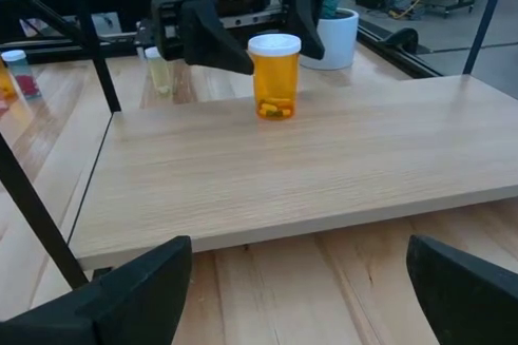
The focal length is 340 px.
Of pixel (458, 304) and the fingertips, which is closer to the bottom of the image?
Pixel (458, 304)
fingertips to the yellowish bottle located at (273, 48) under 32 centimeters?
Yes
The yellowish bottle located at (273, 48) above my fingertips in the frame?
Yes
